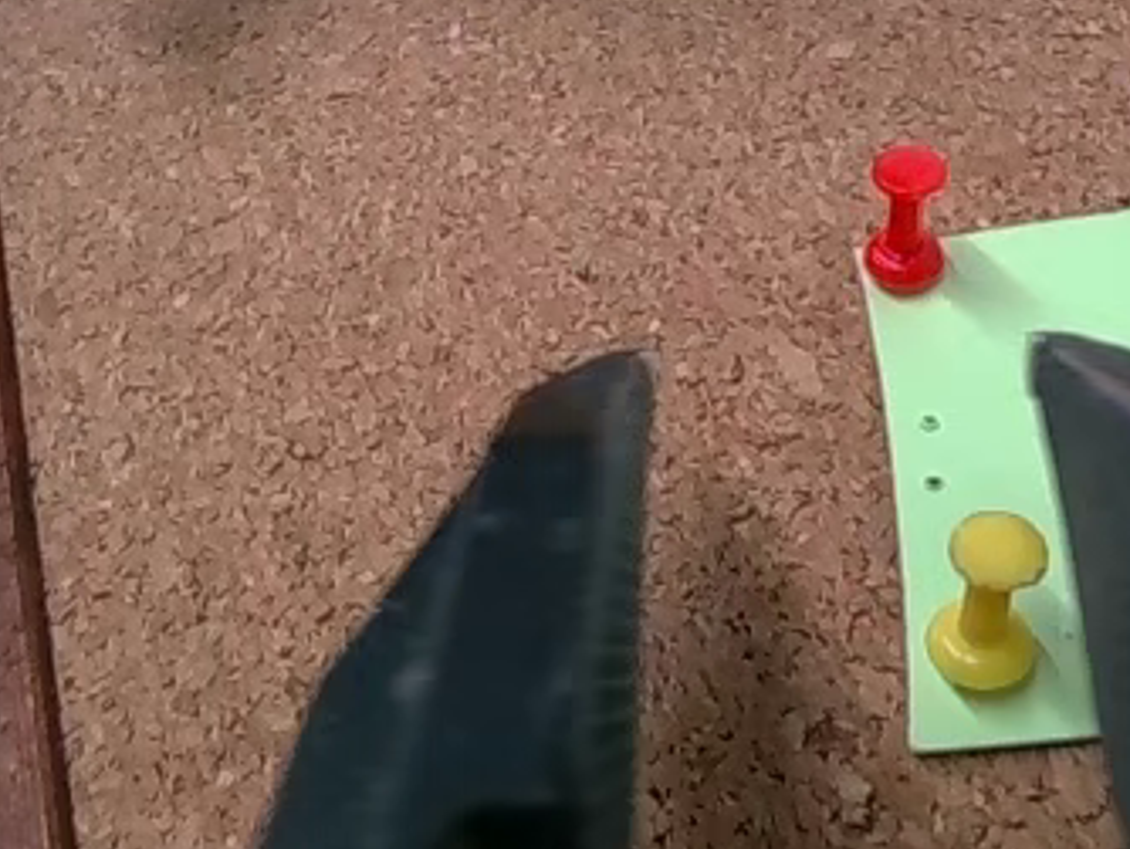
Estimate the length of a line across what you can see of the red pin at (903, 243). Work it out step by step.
Physical span: about 1.5 cm
Endpoints: (901, 296), (907, 147)
Span in the image = sqrt((907 - 901)^2 + (296 - 147)^2) = 149 px
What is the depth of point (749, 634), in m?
0.107
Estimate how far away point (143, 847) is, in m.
0.102
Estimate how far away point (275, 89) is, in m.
0.166
